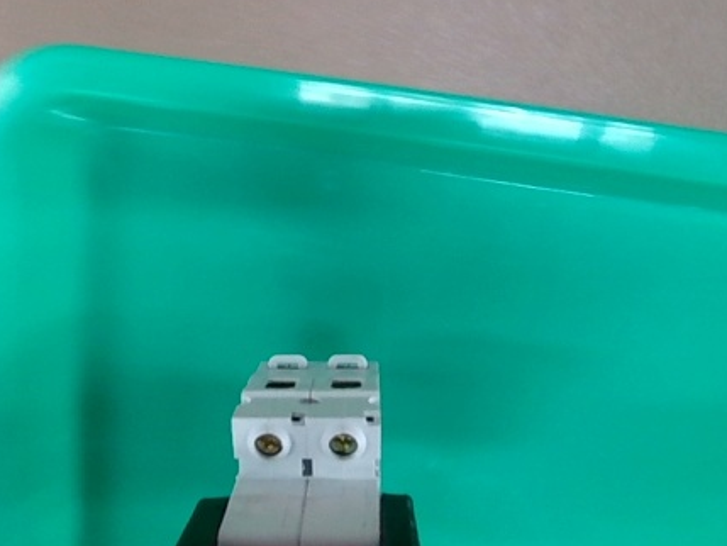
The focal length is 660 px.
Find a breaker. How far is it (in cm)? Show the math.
Position in the image: (299, 536)
Endpoints: (222, 525), (378, 525)
Span in pixels = 378 - 222 = 156 px
Actual span ≈ 3.4 cm
Distance = focal length * actual span / span in pixels = 660 * 3.4 / 156 = 14.4 cm
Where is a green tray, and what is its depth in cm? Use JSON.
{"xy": [619, 319], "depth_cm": 22.6}
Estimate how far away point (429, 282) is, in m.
0.228
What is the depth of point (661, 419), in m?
0.235
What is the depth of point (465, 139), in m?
0.191
